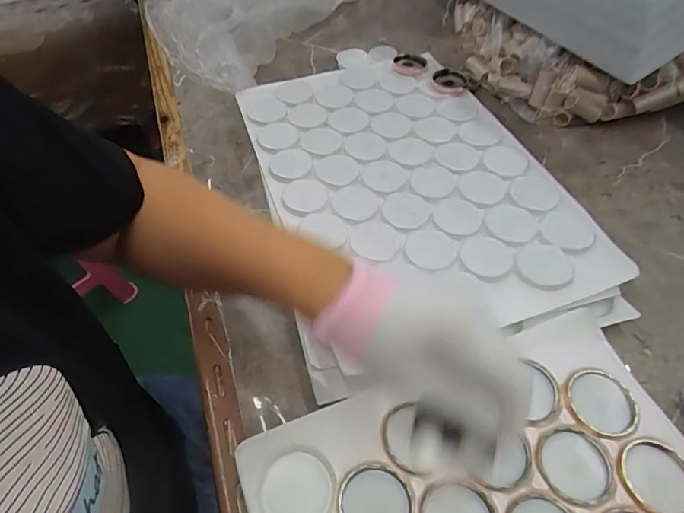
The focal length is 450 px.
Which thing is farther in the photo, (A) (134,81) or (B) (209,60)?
(A) (134,81)

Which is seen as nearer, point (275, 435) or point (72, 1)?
point (275, 435)

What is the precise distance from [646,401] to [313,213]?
33.3cm

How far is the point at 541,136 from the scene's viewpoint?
61.8 centimetres

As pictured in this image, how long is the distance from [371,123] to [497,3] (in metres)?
0.332

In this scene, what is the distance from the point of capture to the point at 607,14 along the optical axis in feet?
1.563

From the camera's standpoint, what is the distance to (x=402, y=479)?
313 mm

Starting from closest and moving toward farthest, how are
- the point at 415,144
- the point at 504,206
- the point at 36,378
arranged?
the point at 36,378 < the point at 504,206 < the point at 415,144

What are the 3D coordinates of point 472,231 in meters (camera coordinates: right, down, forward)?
(0.135, -0.026, 0.470)

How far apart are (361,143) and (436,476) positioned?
384 mm

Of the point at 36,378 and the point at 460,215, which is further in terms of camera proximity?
the point at 460,215

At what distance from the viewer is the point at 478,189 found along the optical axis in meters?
0.506

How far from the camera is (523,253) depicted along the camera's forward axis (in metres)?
0.447

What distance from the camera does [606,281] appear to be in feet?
1.420

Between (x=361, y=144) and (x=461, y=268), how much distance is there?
0.691 feet

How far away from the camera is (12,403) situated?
19.5 centimetres

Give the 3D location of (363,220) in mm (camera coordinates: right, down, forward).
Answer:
(22, -39, 481)

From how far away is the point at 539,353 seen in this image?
369 millimetres

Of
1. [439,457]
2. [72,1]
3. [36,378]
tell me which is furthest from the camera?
[72,1]

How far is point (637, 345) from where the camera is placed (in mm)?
420

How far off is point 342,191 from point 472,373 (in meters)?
0.301

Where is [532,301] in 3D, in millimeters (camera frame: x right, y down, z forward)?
(172, 41, 414)

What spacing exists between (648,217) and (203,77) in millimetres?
572
